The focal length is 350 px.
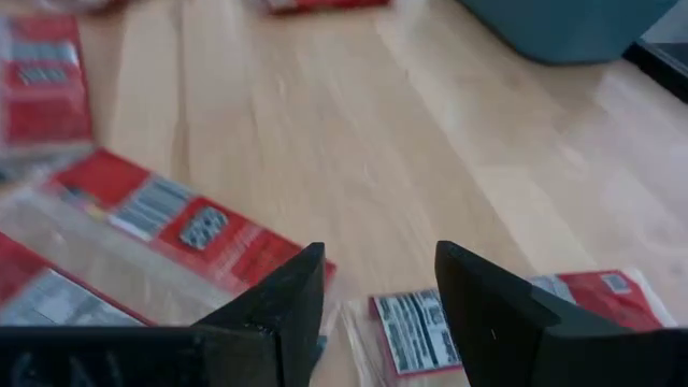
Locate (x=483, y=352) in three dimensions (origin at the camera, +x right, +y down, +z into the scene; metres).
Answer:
(0.030, 0.035, 0.076)

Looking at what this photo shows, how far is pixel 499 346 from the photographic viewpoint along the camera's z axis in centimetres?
7.0

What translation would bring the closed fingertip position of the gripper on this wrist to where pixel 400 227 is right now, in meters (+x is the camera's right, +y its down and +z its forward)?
(0.022, 0.001, 0.098)

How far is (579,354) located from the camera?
49 mm

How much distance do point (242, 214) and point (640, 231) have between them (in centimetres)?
26.2

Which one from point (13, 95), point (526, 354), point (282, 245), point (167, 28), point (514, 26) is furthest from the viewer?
point (514, 26)

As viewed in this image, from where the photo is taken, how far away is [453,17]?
409 mm

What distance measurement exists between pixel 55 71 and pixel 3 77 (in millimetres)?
26

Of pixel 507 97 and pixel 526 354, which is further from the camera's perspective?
pixel 507 97

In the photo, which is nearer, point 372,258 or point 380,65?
point 372,258

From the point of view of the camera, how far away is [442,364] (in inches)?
5.89

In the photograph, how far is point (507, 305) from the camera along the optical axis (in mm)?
66

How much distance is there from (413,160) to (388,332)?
127 millimetres

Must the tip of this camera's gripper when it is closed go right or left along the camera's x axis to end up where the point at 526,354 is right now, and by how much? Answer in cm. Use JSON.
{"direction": "right", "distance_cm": 2.2}

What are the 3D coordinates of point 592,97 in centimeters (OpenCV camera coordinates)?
(24.4, -9.6, 34.0)

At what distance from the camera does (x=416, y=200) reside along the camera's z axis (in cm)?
22.2

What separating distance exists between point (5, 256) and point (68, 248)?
2.2cm

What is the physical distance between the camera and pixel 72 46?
257 millimetres

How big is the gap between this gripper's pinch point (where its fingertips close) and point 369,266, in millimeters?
81

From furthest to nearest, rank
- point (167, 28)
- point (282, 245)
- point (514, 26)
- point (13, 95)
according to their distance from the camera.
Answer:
point (514, 26) > point (167, 28) > point (13, 95) > point (282, 245)

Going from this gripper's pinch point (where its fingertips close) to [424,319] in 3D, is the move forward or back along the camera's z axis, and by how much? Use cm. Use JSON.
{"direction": "forward", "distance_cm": 5.3}

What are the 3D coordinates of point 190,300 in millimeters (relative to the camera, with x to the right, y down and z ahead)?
(-66, 45, 149)

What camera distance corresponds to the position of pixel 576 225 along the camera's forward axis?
0.230m

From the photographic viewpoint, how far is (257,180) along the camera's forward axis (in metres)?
0.214

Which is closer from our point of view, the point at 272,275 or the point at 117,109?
the point at 272,275

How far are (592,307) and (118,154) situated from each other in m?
0.282

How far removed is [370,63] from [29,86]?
24.9 centimetres
